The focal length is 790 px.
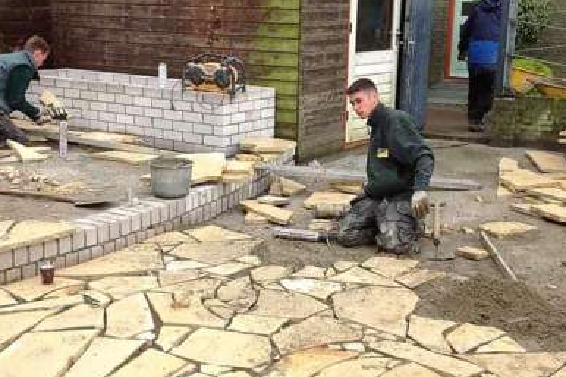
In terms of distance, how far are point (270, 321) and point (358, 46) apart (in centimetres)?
533

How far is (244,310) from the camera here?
190 inches

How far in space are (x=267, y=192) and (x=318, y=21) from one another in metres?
2.02

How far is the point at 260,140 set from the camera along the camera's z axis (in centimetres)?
822

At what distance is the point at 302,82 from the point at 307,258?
3044 millimetres

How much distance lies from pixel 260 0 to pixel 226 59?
78 centimetres

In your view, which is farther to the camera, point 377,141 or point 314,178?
point 314,178

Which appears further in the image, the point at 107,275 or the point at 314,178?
the point at 314,178

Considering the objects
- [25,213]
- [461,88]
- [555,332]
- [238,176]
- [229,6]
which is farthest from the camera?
[461,88]

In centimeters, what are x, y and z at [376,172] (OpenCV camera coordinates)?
(70, -12, 601)

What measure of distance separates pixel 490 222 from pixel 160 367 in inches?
145

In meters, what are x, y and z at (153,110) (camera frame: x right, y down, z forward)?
(-1.37, -0.82, 8.33)

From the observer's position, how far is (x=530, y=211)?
23.3ft

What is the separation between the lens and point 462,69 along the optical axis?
15496mm

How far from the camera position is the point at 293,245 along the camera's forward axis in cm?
612

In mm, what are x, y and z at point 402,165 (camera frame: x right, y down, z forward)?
(887, -175, 5907)

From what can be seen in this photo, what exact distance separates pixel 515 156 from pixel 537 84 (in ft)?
6.31

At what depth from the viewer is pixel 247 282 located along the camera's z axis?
528 cm

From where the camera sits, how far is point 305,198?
7.47 m

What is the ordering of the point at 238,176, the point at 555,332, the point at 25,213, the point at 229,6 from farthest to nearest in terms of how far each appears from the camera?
the point at 229,6
the point at 238,176
the point at 25,213
the point at 555,332

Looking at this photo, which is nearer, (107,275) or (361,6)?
(107,275)

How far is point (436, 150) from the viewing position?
32.0 ft

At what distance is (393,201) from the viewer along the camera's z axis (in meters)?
5.99
